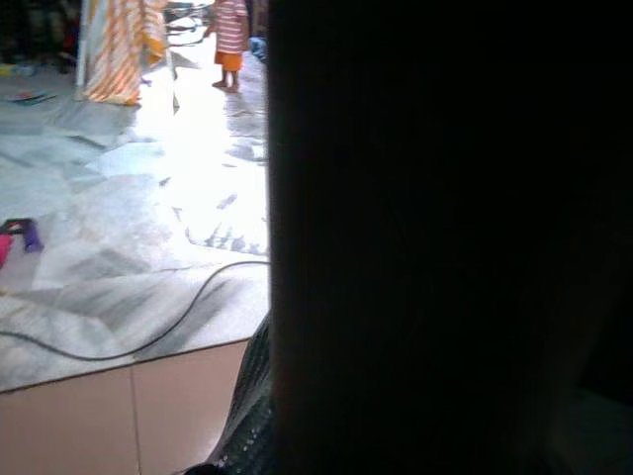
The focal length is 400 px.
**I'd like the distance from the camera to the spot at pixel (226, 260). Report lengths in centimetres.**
132.4 centimetres.

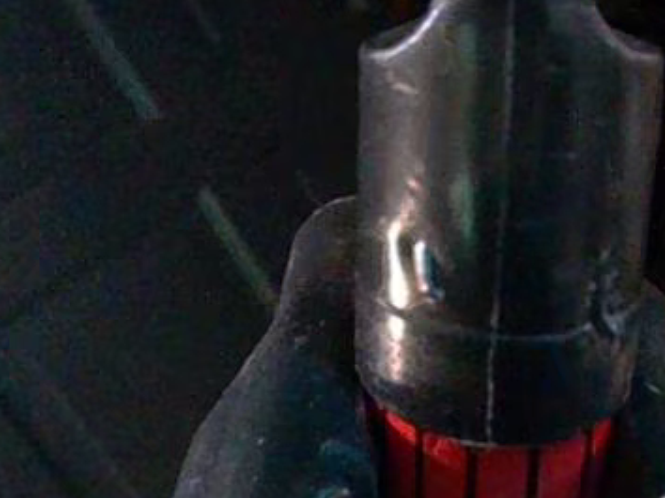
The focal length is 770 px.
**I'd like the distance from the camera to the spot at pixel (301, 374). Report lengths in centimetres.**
6.5 centimetres.

